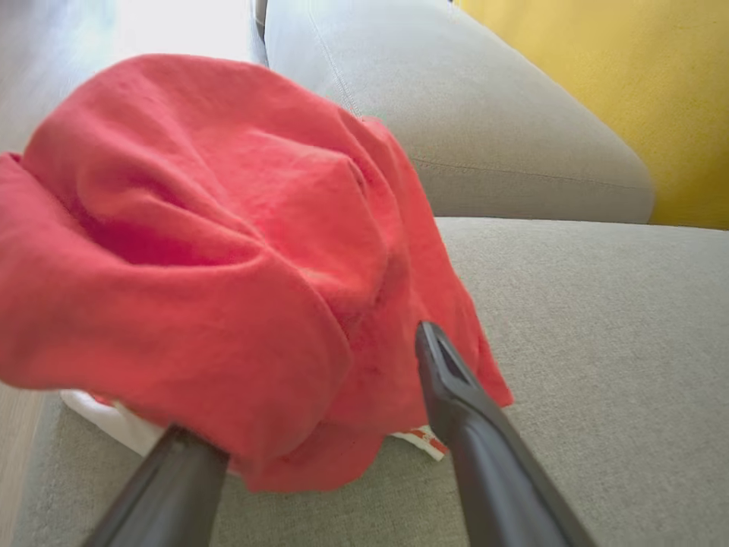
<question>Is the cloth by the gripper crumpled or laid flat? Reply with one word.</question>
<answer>Crumpled</answer>
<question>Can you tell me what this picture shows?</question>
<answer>A robot gripper is at a crumpled piece of red fabric on a grey upholstered seat, with something white partly visible underneath and something yellow in the corner.</answer>
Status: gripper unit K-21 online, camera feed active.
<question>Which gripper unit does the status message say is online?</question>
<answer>Unit K-21</answer>
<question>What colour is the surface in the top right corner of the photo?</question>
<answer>It is yellow.</answer>
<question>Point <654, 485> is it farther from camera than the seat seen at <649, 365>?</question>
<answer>no</answer>
